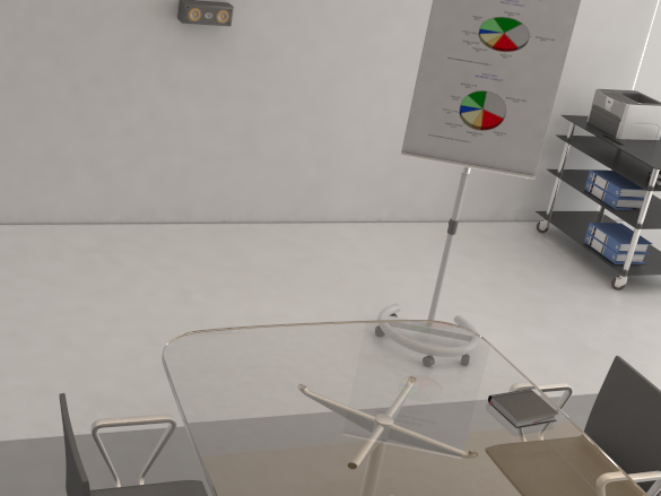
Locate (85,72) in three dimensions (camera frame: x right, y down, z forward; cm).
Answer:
(-141, -101, 563)

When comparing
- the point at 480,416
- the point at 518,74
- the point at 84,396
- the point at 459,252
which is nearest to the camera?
the point at 480,416

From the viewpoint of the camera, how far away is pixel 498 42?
15.6 feet

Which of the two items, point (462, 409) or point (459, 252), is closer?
point (462, 409)

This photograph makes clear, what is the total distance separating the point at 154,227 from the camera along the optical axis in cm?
618

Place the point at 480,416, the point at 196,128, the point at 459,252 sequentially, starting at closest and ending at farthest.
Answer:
the point at 480,416 → the point at 196,128 → the point at 459,252

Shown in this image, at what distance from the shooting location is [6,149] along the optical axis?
18.5ft

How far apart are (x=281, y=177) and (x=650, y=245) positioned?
2568 millimetres

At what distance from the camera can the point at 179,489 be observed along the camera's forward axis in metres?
3.34

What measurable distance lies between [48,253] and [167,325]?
98cm

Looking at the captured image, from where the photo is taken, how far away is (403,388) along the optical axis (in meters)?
3.60

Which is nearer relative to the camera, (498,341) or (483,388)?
(483,388)

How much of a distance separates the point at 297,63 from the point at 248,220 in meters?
1.08

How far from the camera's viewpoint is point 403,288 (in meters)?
6.02

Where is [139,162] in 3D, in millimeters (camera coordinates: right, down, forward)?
(-1160, -521, 6012)

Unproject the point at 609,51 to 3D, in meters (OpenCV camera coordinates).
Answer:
(1.92, -1.36, 7.01)

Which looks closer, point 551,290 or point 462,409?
point 462,409

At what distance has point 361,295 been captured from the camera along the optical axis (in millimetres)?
5835

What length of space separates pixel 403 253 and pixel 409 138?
163 centimetres

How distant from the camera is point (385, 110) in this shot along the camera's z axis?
6523 mm

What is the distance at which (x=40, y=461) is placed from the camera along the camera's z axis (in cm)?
398

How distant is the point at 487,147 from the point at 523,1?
0.72m

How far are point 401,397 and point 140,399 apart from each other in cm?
147
